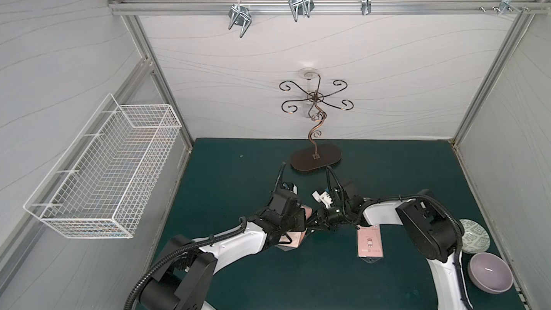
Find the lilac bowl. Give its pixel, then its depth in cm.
(483, 270), 85.7 cm
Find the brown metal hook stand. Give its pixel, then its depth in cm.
(312, 159), 115.9 cm
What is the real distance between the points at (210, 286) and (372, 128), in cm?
95.0
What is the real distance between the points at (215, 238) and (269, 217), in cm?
19.1
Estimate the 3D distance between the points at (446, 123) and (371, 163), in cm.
37.4
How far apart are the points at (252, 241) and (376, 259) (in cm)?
46.1
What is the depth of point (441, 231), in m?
0.583
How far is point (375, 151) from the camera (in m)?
1.200
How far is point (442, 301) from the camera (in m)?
0.649
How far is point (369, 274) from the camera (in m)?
0.893
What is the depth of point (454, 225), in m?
0.524
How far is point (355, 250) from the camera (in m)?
0.915
